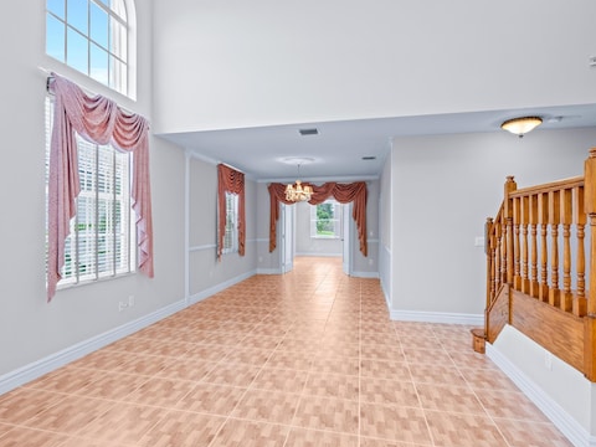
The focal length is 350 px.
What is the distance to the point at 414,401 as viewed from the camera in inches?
109

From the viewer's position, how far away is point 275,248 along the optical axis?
9.47m

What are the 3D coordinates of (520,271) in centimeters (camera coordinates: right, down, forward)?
(202, 44, 336)

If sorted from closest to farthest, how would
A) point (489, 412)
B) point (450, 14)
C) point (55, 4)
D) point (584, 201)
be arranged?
point (584, 201) → point (489, 412) → point (55, 4) → point (450, 14)

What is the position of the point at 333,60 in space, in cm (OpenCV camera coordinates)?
(40, -191, 411)

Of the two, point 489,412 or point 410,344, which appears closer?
point 489,412

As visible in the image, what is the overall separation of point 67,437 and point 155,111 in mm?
3784

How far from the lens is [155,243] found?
4.65 metres

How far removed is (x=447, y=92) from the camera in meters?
3.93

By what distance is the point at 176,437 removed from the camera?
2.19m

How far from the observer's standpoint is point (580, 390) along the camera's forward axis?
2.22 m

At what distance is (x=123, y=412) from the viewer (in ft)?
8.03

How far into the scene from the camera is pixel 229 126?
173 inches

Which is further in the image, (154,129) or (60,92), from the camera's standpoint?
(154,129)

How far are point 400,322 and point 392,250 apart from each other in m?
1.01

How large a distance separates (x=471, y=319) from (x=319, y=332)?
210 centimetres

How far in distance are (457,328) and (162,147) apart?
4678 millimetres

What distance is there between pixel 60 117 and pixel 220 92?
75.6 inches

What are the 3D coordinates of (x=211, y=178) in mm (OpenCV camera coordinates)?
(-1654, -860, 6538)

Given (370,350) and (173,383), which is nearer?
(173,383)

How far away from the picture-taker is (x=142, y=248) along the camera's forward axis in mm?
4296

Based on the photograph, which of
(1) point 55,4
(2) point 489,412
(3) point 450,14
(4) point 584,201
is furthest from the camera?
(3) point 450,14

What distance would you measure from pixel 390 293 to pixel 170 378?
3466mm
